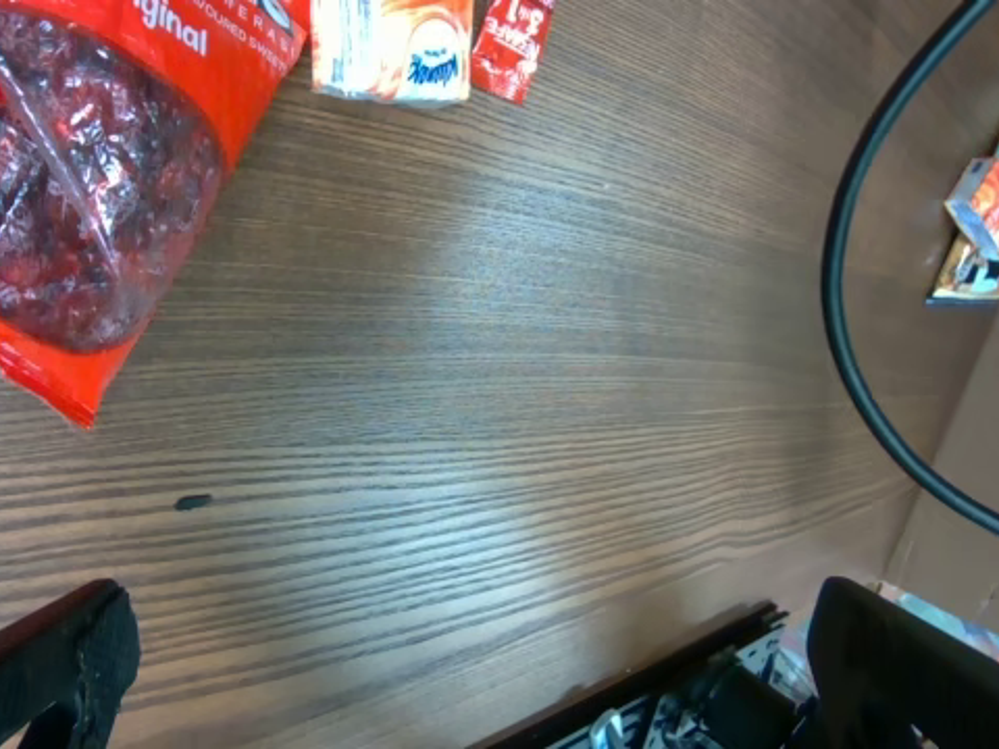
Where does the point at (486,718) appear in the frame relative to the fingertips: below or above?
The point at (486,718) appears below the fingertips in the frame.
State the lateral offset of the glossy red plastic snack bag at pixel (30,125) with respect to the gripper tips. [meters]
Around 0.090 m to the left.
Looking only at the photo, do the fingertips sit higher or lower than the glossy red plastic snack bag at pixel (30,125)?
The fingertips are lower in the photo.
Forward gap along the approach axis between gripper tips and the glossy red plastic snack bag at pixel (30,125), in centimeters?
Around 7.5 cm to go.
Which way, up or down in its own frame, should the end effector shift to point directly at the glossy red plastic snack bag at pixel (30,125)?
Shift up.
